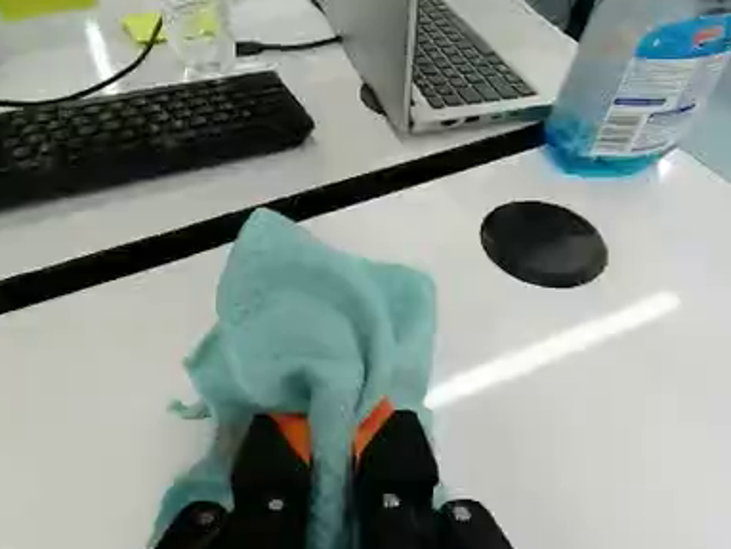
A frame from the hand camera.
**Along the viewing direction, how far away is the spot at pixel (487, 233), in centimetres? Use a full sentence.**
The spot at pixel (487, 233) is at a depth of 35.2 cm.

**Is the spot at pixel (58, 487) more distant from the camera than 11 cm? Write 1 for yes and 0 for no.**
1

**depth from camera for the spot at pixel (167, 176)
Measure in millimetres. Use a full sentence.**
Measured from the camera, the spot at pixel (167, 176) is 375 mm away.

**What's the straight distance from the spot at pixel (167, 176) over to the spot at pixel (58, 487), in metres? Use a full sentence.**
The estimated distance from the spot at pixel (58, 487) to the spot at pixel (167, 176) is 0.251 m.

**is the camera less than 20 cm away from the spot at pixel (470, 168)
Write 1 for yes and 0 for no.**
0

